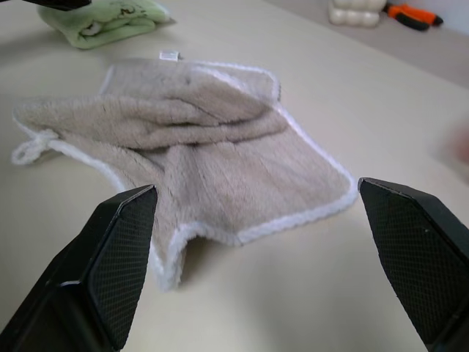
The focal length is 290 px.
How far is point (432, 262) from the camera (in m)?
0.065
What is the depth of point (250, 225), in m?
0.210
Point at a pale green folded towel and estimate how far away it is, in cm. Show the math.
Pixel: (110, 19)
Opposite edges: (54, 28), (169, 16)
Size in pixels = sqrt((169 - 54)^2 + (28 - 16)^2) = 116 px
Physical size: about 16.6 cm
Distance = focal length * physical size / size in pixels = 290 * 16.6 / 116 = 41.5 cm
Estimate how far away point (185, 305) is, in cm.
17.4
